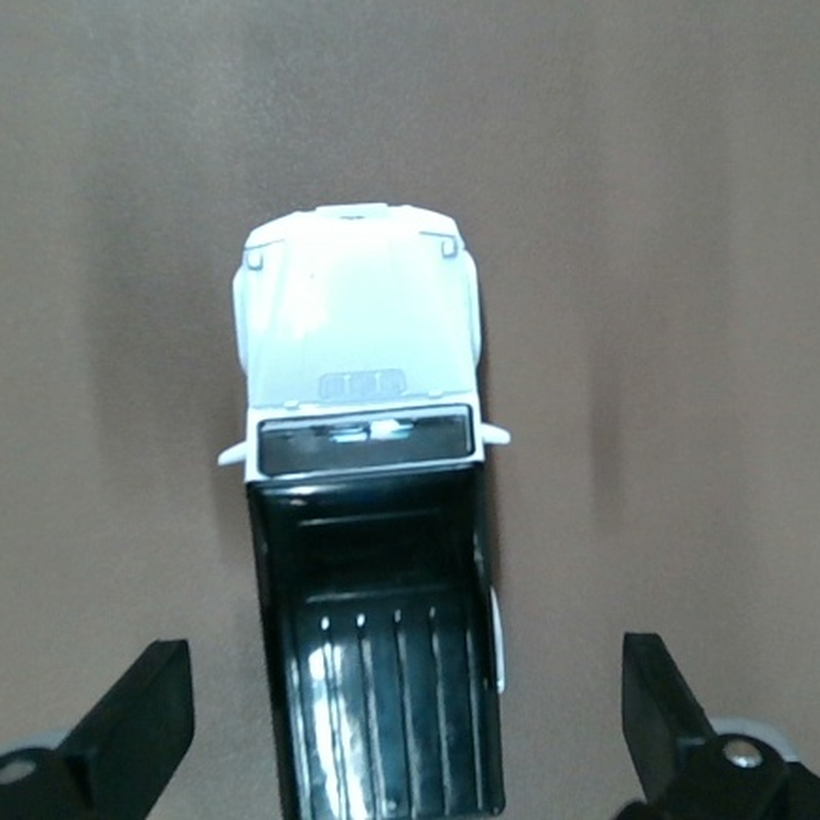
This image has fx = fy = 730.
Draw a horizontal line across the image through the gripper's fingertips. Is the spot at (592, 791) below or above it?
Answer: below
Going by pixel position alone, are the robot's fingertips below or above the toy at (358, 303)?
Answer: below
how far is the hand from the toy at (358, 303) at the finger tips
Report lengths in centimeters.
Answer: 7.9
